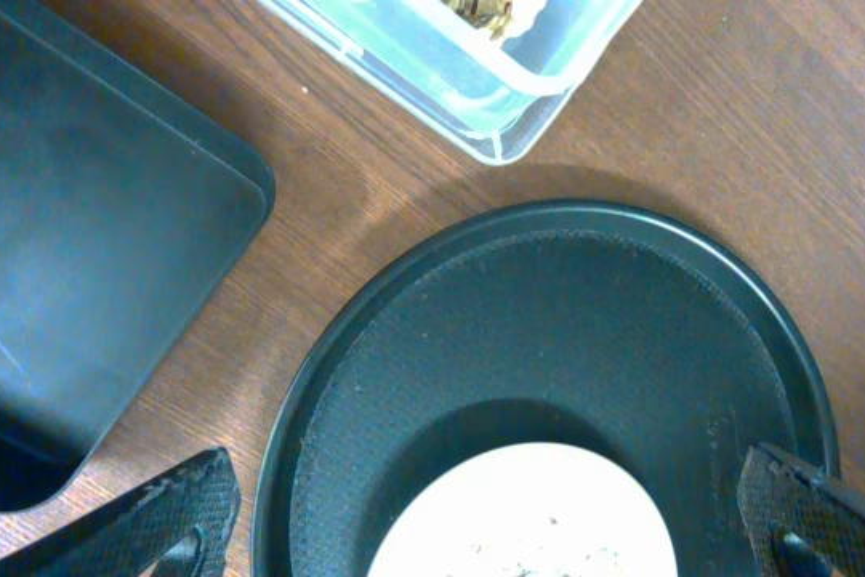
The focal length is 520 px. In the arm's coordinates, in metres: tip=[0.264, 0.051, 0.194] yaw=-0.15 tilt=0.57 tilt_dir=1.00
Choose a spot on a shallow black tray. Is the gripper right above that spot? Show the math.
Shallow black tray: pixel (567, 326)
Spot straight below the gripper: (398, 369)
Offset right in the picture ~ 0.101 m
Offset up in the picture ~ 0.025 m
Picture right, in the arm's axes = (cos(yaw), sin(yaw)) = (cos(-0.15), sin(-0.15)) = (0.989, -0.149)
Picture up, in the arm's axes = (-sin(yaw), cos(yaw)) = (0.149, 0.989)
Move = offset right * picture right + offset up * picture up = 0.101 * (0.989, -0.149) + 0.025 * (0.149, 0.989) = (0.104, 0.010) m
Goal = tip + move = (0.264, 0.051) + (0.104, 0.010) = (0.368, 0.061) m
Distance to move = sqrt(0.104**2 + 0.010**2) = 0.104 m
Lined up (within 0.02 m)? 0.104 >= 0.02, so no
